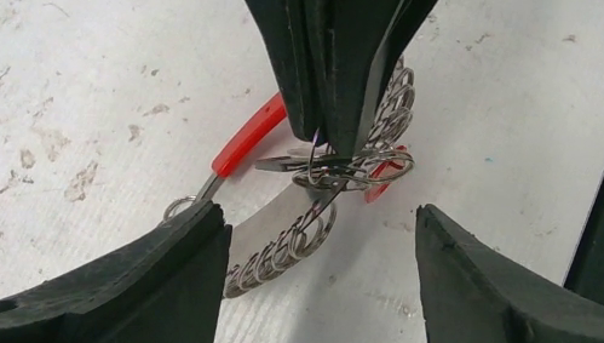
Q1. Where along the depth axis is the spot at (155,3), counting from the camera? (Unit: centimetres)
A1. 28.3

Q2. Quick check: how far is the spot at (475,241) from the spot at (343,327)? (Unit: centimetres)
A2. 14.2

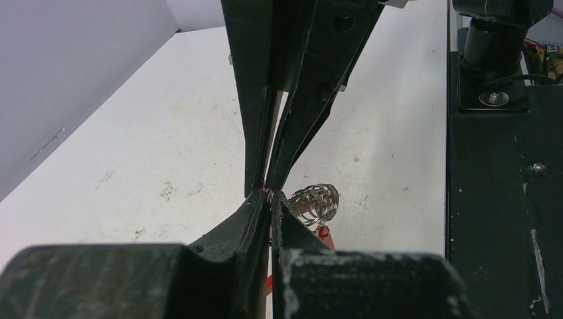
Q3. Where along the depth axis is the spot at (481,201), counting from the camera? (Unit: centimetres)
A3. 27.9

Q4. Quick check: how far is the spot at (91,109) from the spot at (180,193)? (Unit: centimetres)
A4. 43.9

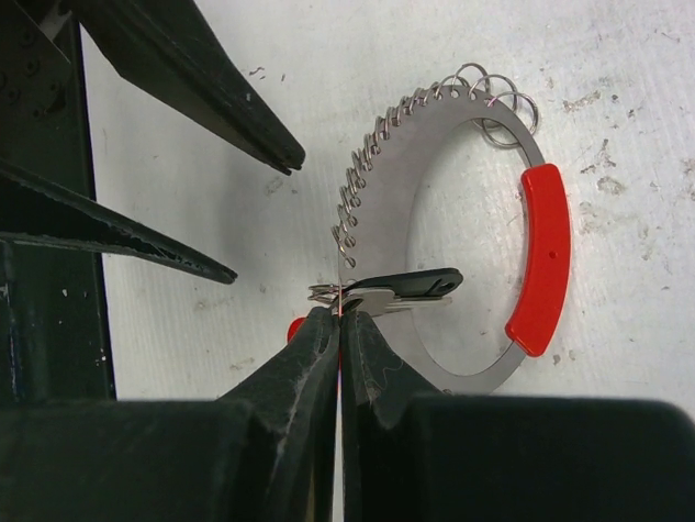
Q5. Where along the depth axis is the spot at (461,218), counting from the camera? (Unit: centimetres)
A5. 21.5

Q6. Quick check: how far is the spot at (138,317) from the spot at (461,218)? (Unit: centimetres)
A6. 17.6

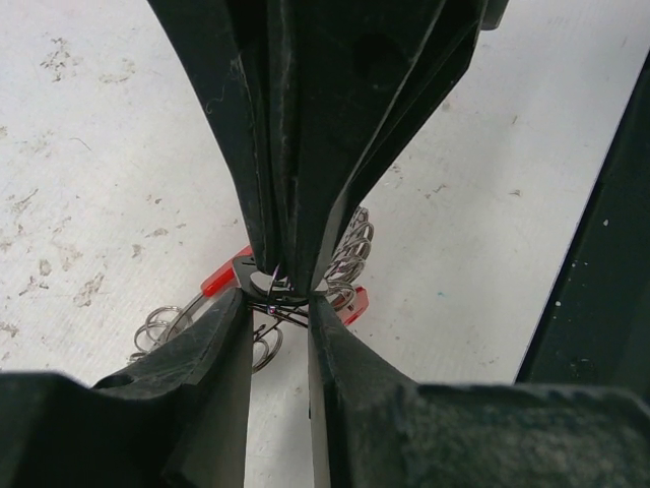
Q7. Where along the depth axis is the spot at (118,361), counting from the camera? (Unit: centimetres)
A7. 23.0

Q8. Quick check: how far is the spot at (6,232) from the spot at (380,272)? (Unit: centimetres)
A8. 22.6

